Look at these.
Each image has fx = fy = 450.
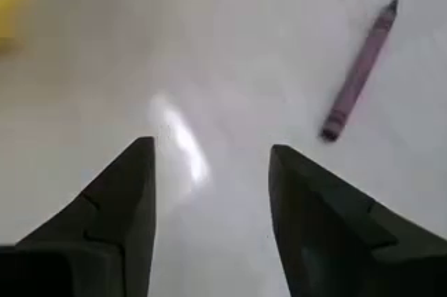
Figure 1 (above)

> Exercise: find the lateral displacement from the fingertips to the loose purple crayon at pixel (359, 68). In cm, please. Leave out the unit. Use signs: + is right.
8.5
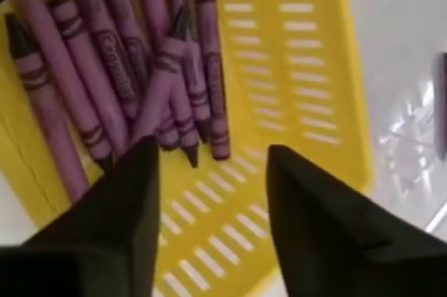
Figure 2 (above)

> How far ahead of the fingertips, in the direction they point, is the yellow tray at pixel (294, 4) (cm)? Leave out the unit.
5.9
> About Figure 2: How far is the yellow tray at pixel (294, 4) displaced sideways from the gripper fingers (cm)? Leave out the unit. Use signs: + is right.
3.1
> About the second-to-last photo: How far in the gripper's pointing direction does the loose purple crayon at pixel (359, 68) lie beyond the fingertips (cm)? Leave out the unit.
12.4
